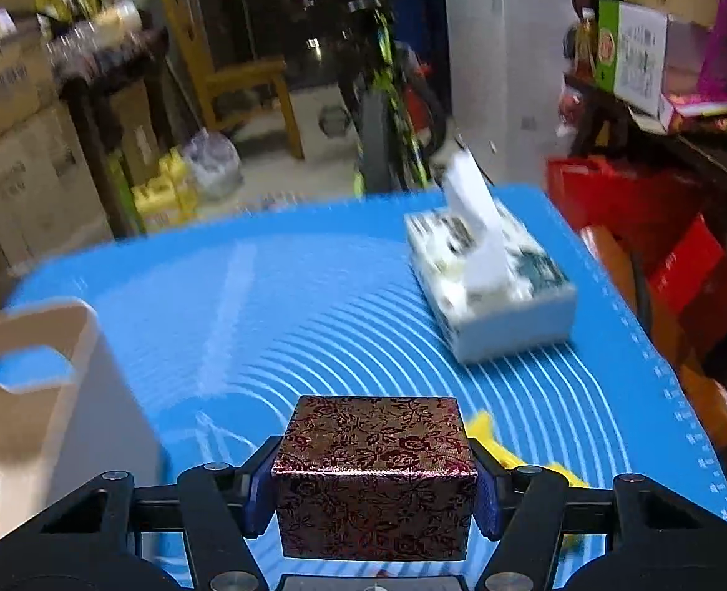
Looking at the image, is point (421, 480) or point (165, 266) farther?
point (165, 266)

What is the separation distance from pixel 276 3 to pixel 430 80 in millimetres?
1396

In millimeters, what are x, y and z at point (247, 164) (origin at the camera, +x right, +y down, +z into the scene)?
(-523, -599, 2021)

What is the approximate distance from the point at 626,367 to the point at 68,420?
1.127 ft

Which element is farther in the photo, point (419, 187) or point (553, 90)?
point (553, 90)

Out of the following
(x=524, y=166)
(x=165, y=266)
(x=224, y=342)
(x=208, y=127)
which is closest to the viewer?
(x=224, y=342)

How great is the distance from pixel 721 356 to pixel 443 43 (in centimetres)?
170.5

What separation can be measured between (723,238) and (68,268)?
104.7 cm

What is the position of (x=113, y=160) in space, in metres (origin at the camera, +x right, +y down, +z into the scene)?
(-0.750, -0.424, 1.228)

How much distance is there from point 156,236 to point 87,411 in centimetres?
40.1

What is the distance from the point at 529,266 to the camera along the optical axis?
1.008 ft

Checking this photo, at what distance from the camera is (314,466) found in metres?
0.107

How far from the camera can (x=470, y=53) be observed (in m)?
1.470

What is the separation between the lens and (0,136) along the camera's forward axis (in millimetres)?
731

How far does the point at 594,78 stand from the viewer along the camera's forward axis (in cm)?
94.8

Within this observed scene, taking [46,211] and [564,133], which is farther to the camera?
[564,133]

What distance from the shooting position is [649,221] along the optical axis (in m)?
0.840

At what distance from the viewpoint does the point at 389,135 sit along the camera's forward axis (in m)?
0.771

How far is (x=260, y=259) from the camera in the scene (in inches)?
18.36

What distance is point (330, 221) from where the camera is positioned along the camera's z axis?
50.7cm

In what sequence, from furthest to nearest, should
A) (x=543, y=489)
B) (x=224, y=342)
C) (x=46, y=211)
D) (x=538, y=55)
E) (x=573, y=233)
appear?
(x=538, y=55), (x=46, y=211), (x=573, y=233), (x=224, y=342), (x=543, y=489)

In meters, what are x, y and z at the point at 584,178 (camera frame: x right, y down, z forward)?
(0.458, -0.255, 0.883)

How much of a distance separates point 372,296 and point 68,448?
0.901 ft
